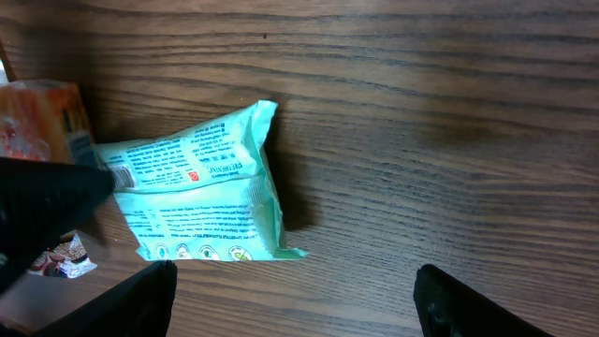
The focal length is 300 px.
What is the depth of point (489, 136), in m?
0.116
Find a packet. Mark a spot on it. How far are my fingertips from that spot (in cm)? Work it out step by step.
Where the fingertips would meet: pixel (296, 278), depth ≈ 9.5 cm
Packet: pixel (197, 197), depth ≈ 15.0 cm
Forward = object depth - fingertip depth = 15.0 - 9.5 = 5.5 cm
Right of the fingertips ≈ -4.9 cm
Down from the fingertips ≈ -2.0 cm
Total distance = √(forward² + right² + down²) = √(5.5² + (-4.9)² + (-2.0)²) = 7.6 cm
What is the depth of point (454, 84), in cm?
11.4
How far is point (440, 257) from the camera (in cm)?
14.4
